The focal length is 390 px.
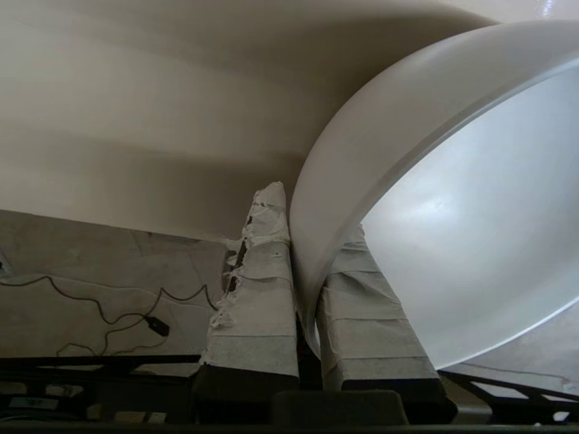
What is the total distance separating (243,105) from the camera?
0.140 m

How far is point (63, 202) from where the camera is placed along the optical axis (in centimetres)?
15.8

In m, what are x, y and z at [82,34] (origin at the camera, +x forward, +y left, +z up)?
(0.115, 0.063, 0.056)

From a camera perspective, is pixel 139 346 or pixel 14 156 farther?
pixel 139 346

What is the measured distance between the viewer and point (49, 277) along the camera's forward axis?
4.684 feet

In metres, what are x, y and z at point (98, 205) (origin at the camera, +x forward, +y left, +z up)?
(0.161, 0.081, 0.005)

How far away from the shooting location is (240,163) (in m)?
0.157

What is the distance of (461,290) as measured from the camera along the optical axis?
0.223 meters

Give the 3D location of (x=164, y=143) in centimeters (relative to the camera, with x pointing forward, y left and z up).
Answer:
(14.5, 4.7, 2.8)

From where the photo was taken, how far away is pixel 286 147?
0.510 ft

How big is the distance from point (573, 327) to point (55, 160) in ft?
8.516

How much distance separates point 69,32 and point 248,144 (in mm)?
69

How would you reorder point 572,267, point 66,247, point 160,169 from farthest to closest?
point 66,247 → point 572,267 → point 160,169

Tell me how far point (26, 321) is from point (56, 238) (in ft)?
1.590

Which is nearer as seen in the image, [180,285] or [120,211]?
[120,211]

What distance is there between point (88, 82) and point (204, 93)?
3.8 centimetres

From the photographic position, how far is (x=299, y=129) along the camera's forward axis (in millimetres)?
153

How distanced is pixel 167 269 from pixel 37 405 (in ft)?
3.821

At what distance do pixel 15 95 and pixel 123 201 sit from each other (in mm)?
54

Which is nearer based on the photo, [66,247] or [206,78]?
[206,78]

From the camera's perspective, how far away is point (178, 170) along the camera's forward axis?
15.5cm

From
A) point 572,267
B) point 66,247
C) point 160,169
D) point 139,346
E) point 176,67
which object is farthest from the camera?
point 139,346

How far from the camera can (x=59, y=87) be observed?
12.5cm
